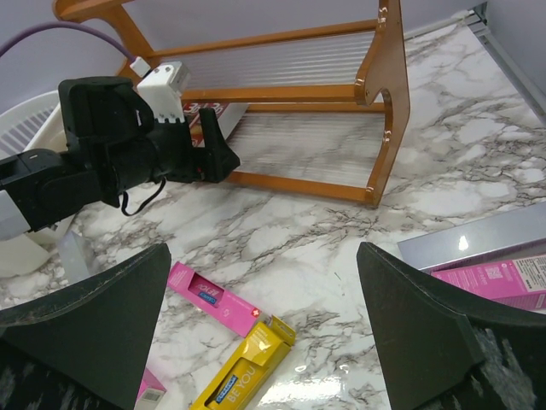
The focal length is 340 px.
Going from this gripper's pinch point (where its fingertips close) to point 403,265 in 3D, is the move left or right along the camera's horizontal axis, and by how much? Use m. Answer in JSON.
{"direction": "right", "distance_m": 0.049}

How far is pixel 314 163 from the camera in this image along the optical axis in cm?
53.8

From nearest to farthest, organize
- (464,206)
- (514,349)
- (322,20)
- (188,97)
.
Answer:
(514,349) → (464,206) → (188,97) → (322,20)

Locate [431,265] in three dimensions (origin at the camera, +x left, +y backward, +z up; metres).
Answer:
(-0.158, -0.337, -0.059)

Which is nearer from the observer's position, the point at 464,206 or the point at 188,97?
the point at 464,206

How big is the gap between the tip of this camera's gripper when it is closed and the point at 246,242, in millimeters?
355

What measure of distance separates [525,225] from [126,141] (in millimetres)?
423

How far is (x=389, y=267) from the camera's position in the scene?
0.355ft

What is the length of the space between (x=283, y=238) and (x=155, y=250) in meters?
0.35

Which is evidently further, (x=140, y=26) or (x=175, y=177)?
(x=140, y=26)

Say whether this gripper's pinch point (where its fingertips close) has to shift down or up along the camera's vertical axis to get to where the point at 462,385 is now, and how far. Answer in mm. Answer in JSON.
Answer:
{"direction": "down", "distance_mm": 17}

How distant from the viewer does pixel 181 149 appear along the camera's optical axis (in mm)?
441

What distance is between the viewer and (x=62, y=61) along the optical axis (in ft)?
2.29

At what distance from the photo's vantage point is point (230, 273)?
0.48 meters

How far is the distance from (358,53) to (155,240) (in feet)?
1.41

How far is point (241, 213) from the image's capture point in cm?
53.6

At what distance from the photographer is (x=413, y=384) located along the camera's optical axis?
0.09 meters

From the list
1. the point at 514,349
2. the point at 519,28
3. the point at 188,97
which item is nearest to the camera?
the point at 514,349

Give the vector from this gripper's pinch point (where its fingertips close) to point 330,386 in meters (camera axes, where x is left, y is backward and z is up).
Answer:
(-0.064, -0.200, -0.169)

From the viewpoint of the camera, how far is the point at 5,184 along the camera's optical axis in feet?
0.97

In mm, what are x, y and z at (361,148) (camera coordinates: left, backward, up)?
(-133, -519, 91)

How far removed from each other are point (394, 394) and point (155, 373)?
0.41 meters

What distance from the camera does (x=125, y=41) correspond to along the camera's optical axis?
612 mm

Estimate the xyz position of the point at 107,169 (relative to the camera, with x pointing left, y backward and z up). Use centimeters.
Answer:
(18.2, -36.3, 4.1)

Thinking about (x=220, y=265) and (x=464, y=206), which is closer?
(x=464, y=206)

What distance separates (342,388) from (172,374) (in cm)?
21.8

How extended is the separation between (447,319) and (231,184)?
529 mm
